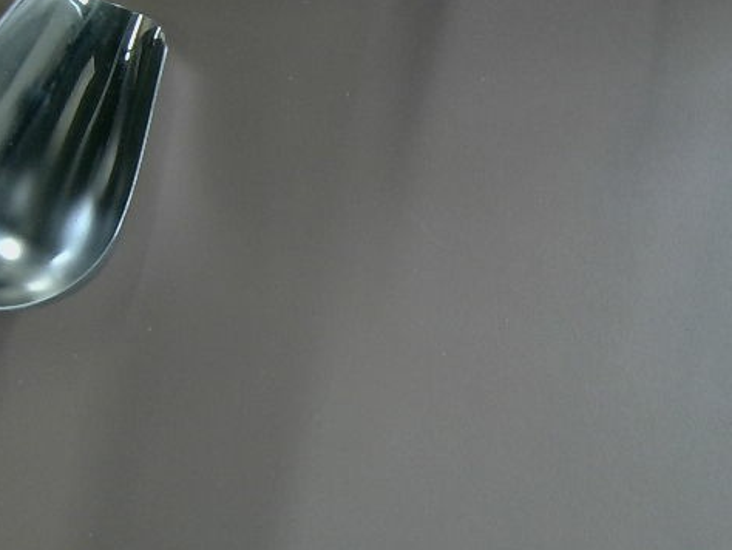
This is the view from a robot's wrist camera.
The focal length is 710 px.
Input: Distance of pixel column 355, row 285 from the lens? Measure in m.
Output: 0.337 meters
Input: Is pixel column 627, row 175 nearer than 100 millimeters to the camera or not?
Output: no
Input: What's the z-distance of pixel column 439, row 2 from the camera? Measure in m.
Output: 0.328 meters
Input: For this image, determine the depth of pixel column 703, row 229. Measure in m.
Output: 0.325 meters
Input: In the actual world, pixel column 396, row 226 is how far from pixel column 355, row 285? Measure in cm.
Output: 3.3 centimeters
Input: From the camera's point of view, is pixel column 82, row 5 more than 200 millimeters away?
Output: yes
